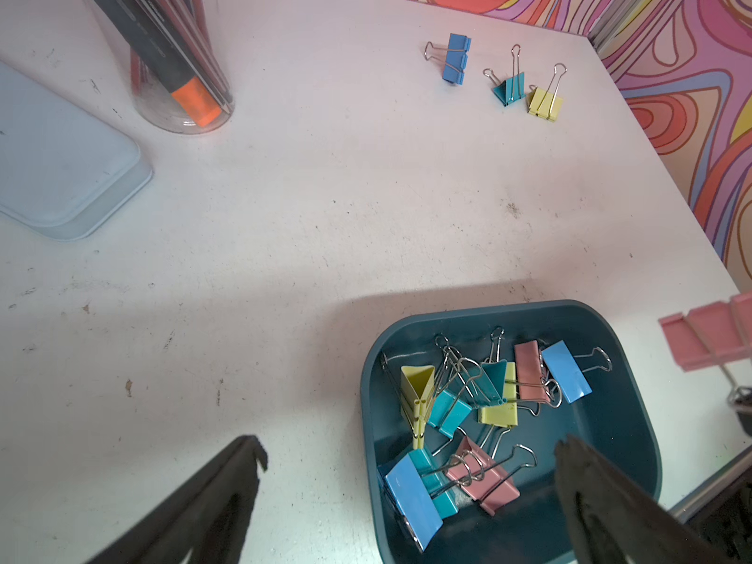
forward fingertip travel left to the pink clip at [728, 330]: 8.9 centimetres
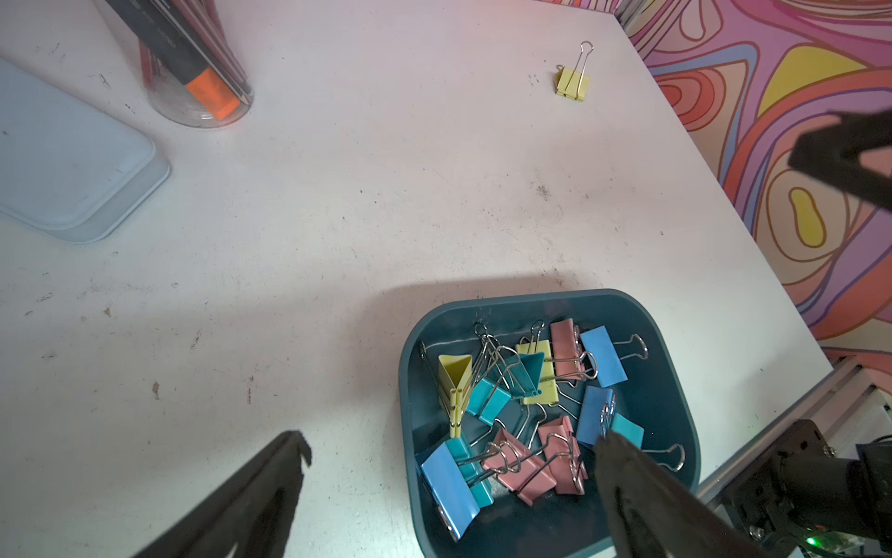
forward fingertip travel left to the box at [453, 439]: 9.3 centimetres
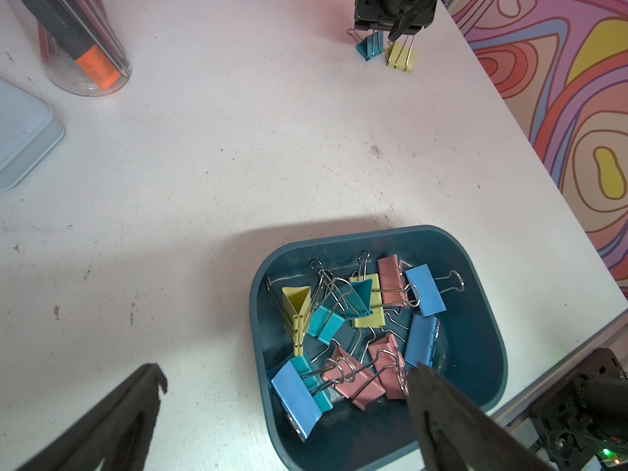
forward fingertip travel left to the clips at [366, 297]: 13.4 centimetres
